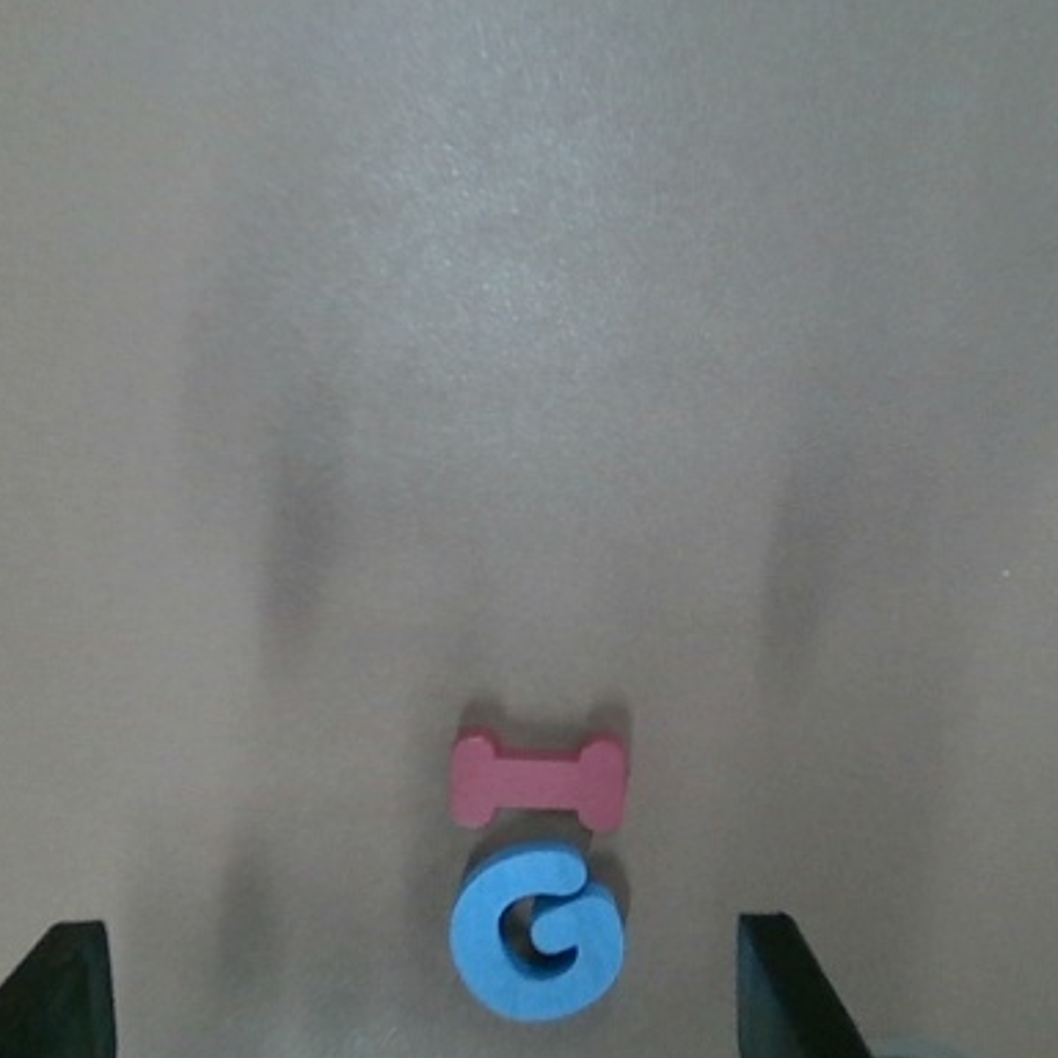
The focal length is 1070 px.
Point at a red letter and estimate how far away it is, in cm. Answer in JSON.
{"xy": [538, 781], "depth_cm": 19.5}
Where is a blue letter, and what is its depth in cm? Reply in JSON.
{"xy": [538, 938], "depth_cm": 19.7}
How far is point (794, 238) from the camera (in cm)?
19.2
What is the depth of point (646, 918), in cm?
20.2
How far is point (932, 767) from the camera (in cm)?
19.8
